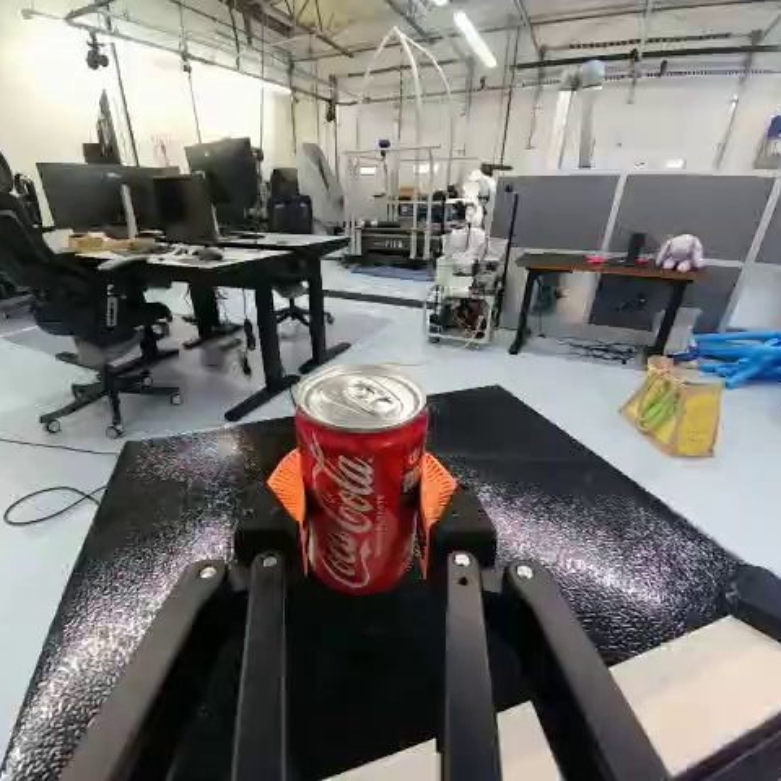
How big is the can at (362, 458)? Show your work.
Actual span ≈ 11.1 cm
Endpoints: (359, 367), (368, 593)
Span in the image = sqrt((368 - 359)^2 + (593 - 367)^2) = 226 px
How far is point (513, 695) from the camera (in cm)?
20.9
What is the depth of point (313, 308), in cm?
253.8
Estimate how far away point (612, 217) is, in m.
2.817
